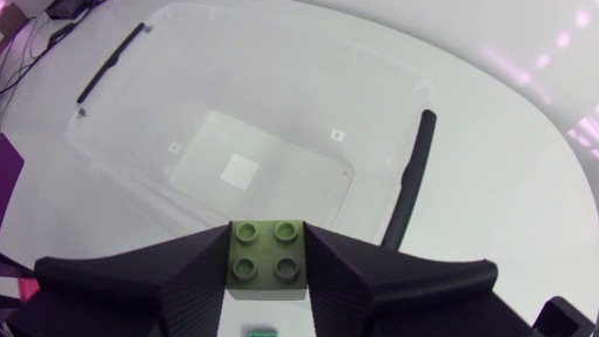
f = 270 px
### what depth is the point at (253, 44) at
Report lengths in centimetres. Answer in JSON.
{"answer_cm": 23.4}

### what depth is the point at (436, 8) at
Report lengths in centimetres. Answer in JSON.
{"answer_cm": 36.7}

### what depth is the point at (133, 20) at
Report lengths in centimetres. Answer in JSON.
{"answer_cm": 47.7}

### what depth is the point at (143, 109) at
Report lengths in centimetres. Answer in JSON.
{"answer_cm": 38.3}

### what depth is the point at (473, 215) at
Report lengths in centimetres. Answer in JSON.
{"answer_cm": 32.4}

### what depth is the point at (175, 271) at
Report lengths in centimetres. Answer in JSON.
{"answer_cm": 4.7}

